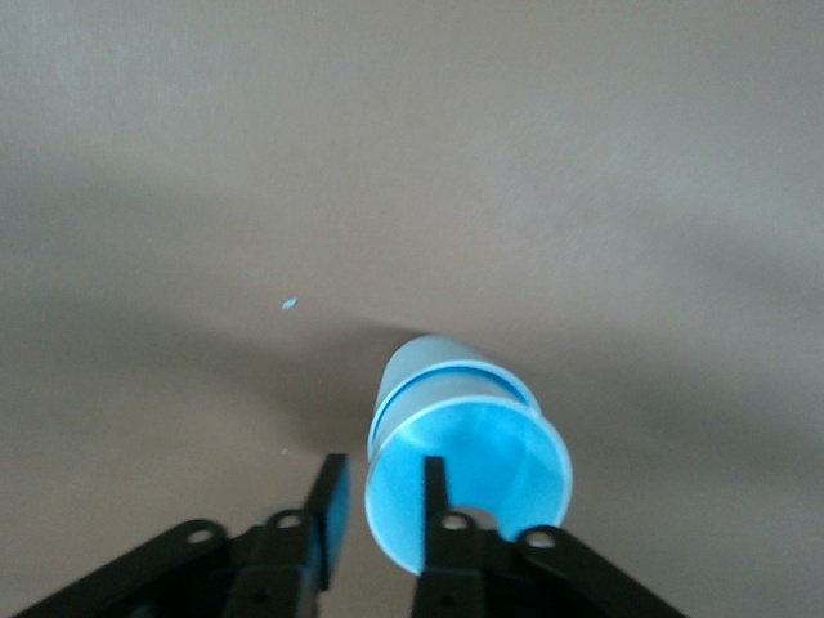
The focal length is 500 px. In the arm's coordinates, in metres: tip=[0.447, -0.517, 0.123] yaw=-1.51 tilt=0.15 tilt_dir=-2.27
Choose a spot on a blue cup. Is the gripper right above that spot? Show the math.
Blue cup: at (491, 456)
Where the gripper would land: (382, 473)
Offset right in the image ≈ 0.052 m
Offset up in the image ≈ -0.018 m (as if seen from straight overhead; perspective puts the point's pixel above the landing spot)
Image right, in the arm's axes = (cos(yaw), sin(yaw)) = (cos(-1.51), sin(-1.51)) = (0.061, -0.998)
Image up, in the arm's axes = (-sin(yaw), cos(yaw)) = (0.998, 0.061)
Move = offset right × image right + offset up × image up = 0.052 × (0.061, -0.998) + (-0.018) × (0.998, 0.061) = (-0.015, -0.053) m
New position = tip + move = (0.447, -0.517) + (-0.015, -0.053) = (0.432, -0.570) m
Distance to move = √((-0.015)² + (-0.053)²) = 0.055 m
Lined up (within 0.02 m)? 0.055 ≥ 0.02, so no
